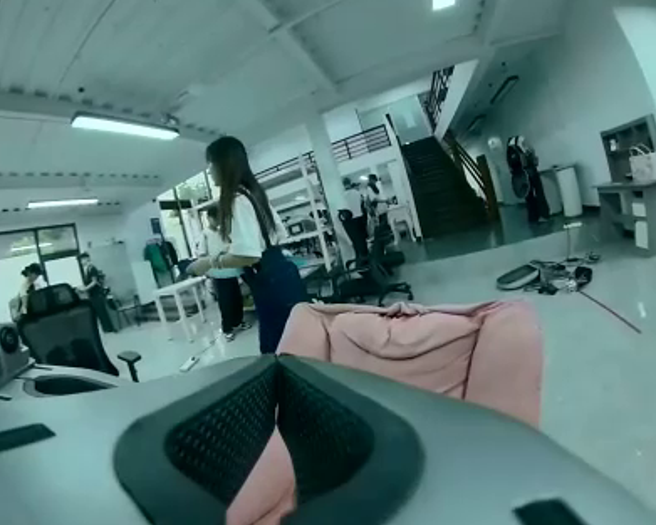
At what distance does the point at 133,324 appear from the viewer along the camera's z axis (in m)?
3.93

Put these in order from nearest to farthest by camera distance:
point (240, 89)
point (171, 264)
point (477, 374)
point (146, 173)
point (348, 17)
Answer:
point (477, 374)
point (348, 17)
point (240, 89)
point (146, 173)
point (171, 264)

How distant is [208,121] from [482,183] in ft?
15.11

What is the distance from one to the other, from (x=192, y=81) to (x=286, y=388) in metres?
2.88

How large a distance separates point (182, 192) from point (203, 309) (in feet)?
7.29

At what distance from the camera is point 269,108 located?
2.96m

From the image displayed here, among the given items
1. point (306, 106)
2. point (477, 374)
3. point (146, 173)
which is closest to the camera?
point (477, 374)

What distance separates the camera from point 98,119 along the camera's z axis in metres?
1.38

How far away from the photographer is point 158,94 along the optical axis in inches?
73.05

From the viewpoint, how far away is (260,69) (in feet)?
6.90

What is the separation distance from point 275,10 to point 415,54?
1941mm

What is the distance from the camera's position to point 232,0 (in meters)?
1.16

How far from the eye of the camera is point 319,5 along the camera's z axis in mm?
1395

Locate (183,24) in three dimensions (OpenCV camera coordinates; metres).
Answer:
(-1.008, -1.770, 1.188)

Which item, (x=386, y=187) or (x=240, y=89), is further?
(x=386, y=187)

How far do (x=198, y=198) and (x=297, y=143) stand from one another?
2081 mm

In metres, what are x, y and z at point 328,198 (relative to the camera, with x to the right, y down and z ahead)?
(0.012, -0.814, 3.191)

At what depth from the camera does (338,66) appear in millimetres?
2467

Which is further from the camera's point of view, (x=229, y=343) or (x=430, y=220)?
(x=430, y=220)

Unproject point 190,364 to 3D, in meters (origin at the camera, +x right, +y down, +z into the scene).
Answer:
(-1.386, 1.111, 2.335)

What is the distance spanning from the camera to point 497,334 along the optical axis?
437mm

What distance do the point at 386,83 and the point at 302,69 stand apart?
1.08 m

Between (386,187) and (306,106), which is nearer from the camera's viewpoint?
(306,106)
